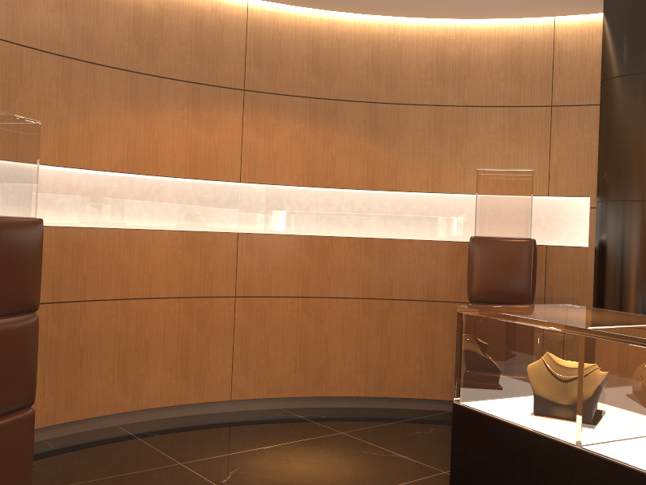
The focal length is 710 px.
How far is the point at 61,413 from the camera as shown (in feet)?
15.9

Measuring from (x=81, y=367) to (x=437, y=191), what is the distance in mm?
3152

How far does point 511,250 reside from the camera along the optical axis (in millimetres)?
5116

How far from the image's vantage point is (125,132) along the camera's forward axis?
5.10 m

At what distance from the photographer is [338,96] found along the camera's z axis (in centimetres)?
593

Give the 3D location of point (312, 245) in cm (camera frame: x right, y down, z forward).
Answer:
(-9, 2, 591)

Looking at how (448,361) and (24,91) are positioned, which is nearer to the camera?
(24,91)

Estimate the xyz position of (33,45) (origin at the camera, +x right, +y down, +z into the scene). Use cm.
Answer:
(-188, -128, 452)

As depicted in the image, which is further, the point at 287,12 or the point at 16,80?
the point at 287,12

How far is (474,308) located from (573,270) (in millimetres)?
3413

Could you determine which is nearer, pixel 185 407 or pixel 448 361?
pixel 185 407

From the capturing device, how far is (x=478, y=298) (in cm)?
519

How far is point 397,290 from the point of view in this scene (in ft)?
19.8

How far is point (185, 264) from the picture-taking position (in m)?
5.45

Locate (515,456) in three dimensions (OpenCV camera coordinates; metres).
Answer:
(0.66, 0.74, 2.47)

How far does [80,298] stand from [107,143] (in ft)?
3.65

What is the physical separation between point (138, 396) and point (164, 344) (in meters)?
0.42

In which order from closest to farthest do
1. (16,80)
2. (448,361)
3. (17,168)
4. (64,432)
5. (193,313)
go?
1. (17,168)
2. (16,80)
3. (64,432)
4. (193,313)
5. (448,361)

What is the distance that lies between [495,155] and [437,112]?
0.61 metres

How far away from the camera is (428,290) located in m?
6.03

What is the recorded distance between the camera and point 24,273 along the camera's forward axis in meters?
3.50

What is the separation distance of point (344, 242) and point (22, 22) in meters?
2.95

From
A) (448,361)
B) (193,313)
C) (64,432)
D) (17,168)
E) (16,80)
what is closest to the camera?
(17,168)
